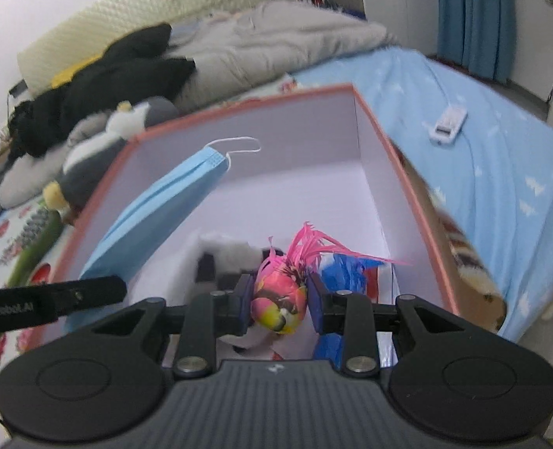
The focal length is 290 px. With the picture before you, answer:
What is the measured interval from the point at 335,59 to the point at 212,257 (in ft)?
2.213

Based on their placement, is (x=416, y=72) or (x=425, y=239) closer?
(x=425, y=239)

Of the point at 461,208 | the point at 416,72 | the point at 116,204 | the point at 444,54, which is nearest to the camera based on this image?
the point at 461,208

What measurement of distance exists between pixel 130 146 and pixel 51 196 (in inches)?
7.18

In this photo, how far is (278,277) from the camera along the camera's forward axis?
0.493ft

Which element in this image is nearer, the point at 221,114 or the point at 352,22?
the point at 221,114

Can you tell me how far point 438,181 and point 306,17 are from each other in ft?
2.847

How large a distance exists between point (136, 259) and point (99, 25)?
1983mm

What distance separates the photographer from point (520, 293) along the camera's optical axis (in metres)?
0.213

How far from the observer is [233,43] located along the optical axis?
2.371ft

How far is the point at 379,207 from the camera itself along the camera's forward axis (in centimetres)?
30.7

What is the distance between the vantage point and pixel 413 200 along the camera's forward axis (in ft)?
0.594

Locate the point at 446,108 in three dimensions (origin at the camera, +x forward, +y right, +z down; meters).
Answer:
(0.442, 0.317, -0.213)

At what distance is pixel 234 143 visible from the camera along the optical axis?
376 millimetres

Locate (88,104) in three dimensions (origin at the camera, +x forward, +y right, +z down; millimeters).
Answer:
(557, -461, -288)

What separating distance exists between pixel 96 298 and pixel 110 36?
198.2cm

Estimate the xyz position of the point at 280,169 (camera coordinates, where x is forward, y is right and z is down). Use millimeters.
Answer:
(406, 6, -77)

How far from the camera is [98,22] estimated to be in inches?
49.13

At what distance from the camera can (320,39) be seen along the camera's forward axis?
658 millimetres

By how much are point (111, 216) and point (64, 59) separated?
1899 millimetres

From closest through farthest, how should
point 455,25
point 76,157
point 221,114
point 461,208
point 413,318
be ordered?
point 413,318
point 461,208
point 221,114
point 76,157
point 455,25

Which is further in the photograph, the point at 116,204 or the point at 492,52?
the point at 492,52

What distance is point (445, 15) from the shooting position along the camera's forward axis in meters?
1.454
